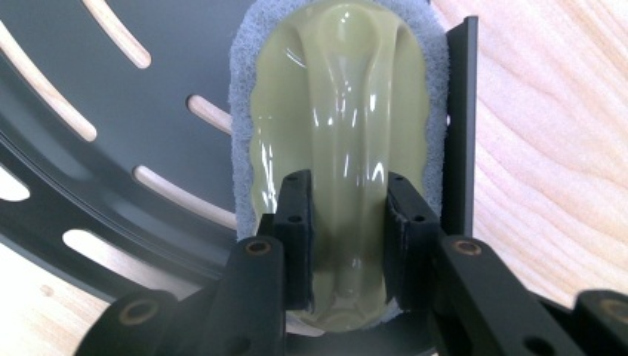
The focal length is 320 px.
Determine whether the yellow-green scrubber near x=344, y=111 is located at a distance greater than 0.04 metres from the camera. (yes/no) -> Yes
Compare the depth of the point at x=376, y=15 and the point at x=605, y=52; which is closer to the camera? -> The point at x=376, y=15
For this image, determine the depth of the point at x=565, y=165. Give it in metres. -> About 0.148 metres
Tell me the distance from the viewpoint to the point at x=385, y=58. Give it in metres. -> About 0.084 metres
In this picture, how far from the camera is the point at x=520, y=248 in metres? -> About 0.157 metres
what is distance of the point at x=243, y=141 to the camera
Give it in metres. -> About 0.126 metres
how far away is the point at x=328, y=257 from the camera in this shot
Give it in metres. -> About 0.090 metres
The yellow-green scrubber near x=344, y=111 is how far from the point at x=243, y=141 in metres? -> About 0.055 metres
